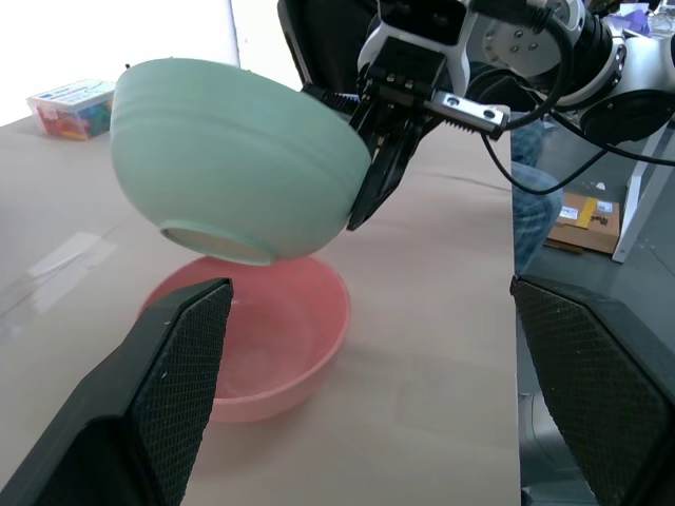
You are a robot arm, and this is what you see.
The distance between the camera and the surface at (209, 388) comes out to 8.4 cm.
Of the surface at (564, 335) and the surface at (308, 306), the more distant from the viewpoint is the surface at (308, 306).
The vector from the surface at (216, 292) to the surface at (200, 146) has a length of 8.3 cm.
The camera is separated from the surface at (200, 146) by 15.3 cm.
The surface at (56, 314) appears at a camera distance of 33.1 cm.
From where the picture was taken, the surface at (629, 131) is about 32.6 cm away.
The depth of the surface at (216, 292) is 9.1 cm.
